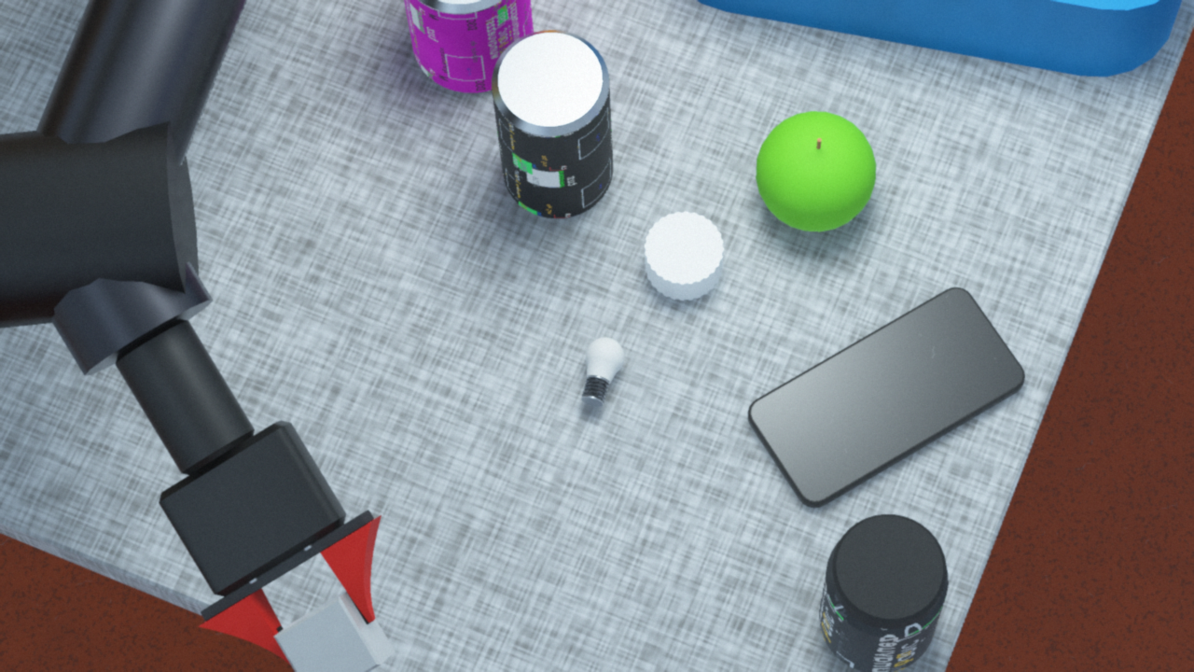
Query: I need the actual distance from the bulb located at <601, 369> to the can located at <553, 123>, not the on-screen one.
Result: 15 centimeters.
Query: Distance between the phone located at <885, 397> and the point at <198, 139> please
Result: 44 centimeters.
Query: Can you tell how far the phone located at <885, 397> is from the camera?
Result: 162 centimeters.
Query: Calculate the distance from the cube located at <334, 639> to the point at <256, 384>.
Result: 24 centimeters.
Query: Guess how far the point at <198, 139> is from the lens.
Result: 170 centimeters.
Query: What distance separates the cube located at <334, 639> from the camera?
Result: 145 centimeters.
